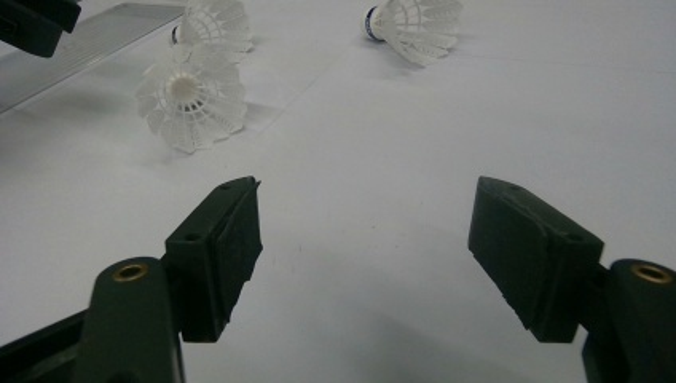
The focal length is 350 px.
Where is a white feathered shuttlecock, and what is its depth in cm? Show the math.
Location: (413, 24)
Opposite edges: (365, 32), (456, 32)
Span in the image = 456 − 365 = 91 px
Real span ≈ 7.2 cm
Depth = focal length × real span ÷ span in the image = 350 × 7.2 ÷ 91 = 27.7 cm
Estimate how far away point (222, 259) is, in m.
0.071
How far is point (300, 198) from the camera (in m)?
0.181
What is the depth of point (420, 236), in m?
0.156
